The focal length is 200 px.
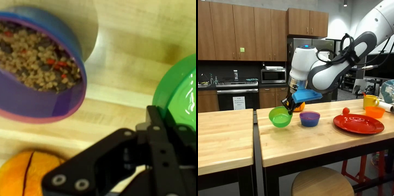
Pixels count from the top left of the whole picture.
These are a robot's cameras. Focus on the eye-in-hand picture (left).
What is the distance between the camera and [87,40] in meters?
0.223

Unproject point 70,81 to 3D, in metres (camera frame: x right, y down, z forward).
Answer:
(-0.032, -0.019, 0.245)

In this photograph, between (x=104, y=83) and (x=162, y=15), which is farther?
(x=104, y=83)

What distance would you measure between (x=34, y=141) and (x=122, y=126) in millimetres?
170

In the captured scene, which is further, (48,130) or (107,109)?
(48,130)

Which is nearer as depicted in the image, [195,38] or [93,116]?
[195,38]

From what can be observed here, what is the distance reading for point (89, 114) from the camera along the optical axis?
31.4cm

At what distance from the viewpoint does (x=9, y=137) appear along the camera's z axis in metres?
0.379

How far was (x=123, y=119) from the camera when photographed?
0.314 metres

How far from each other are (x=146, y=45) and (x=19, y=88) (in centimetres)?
15.7

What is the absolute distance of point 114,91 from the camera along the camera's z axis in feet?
0.900

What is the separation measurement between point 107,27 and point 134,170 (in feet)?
0.489

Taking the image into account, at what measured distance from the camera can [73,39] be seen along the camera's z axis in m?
0.204

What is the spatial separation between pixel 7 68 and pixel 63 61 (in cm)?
6.3

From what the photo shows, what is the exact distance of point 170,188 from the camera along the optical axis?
0.069 metres

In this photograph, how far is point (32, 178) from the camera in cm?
35.8

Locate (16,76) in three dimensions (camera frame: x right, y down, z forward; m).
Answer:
(-0.094, -0.025, 0.247)
